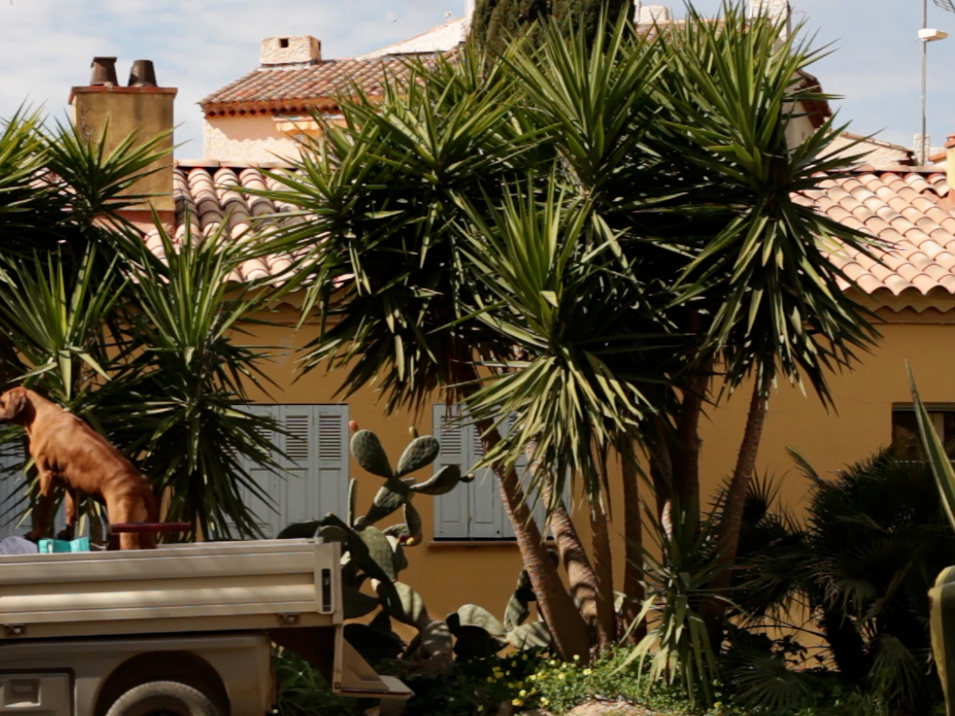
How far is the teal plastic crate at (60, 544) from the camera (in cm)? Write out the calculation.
Opposite edges: (36, 546), (92, 544)
Actual size: about 26.4 cm
Size in pixels = sqrt((92 - 36)^2 + (546 - 544)^2) = 56 px
Focal length: about 1620 px
Distance = focal length * actual size / size in pixels = 1620 * 26.4 / 56 = 763.7 cm
